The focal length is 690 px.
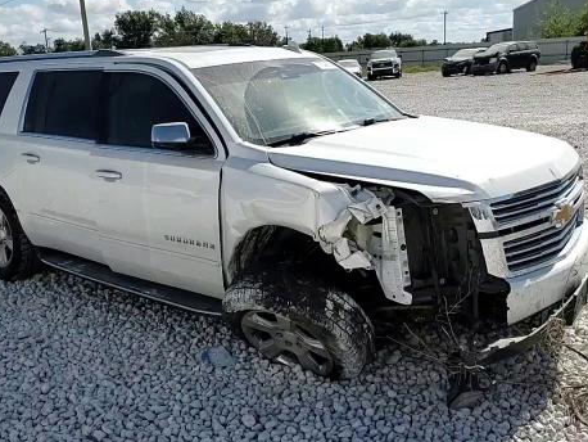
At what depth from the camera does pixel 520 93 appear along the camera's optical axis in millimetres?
23617

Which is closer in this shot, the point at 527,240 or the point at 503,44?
the point at 527,240

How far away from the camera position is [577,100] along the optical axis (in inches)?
771

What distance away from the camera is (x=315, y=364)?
4.16m

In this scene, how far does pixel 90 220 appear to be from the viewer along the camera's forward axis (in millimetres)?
5150

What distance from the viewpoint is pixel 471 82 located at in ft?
103

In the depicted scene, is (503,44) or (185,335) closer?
(185,335)

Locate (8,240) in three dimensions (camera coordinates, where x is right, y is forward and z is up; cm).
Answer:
(-256, 613, -18)

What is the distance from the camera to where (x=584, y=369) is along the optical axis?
418 cm

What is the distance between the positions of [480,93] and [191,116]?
867 inches

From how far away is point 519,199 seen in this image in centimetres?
373

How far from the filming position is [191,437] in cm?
371

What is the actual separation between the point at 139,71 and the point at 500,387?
3183mm

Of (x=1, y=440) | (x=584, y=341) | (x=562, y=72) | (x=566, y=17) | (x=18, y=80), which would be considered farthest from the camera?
(x=566, y=17)

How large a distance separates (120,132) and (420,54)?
55.6 m

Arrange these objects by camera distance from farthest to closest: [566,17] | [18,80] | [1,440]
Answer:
1. [566,17]
2. [18,80]
3. [1,440]

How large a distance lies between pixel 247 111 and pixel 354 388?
1.90 m

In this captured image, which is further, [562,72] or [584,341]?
[562,72]

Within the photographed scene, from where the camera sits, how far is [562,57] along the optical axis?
49933 millimetres

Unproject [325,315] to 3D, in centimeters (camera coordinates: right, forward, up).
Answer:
(18, 387, -53)

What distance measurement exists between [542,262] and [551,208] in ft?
1.00

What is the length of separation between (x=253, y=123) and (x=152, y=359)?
1709mm

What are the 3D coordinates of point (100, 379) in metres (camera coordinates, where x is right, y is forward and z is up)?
(-1.24, 4.39, -1.02)
